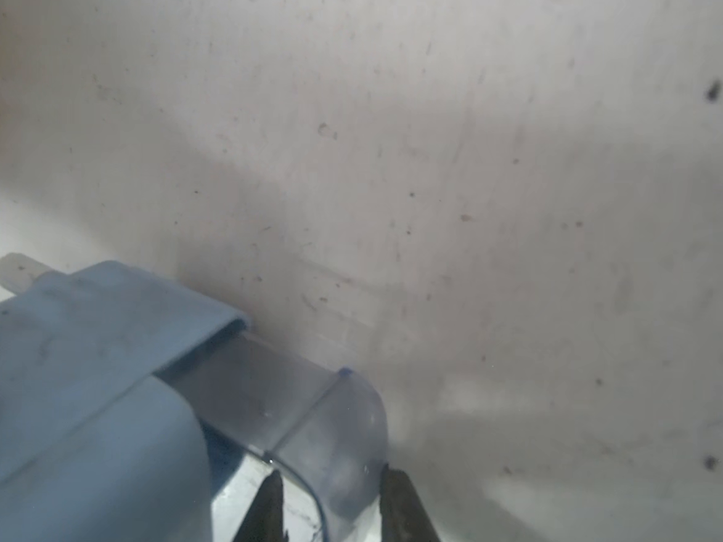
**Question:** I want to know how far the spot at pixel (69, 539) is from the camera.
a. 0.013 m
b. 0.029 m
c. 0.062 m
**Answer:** c. 0.062 m

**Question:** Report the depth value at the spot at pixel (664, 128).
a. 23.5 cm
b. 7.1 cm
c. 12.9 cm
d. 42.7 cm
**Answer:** b. 7.1 cm

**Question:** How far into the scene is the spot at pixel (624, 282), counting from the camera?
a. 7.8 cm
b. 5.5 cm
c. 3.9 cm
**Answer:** a. 7.8 cm

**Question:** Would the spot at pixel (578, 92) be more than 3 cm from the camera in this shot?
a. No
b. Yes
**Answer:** b. Yes

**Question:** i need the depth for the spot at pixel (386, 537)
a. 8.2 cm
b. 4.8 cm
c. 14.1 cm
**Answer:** a. 8.2 cm

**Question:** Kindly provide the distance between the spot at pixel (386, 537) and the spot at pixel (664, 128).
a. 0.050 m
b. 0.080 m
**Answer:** b. 0.080 m

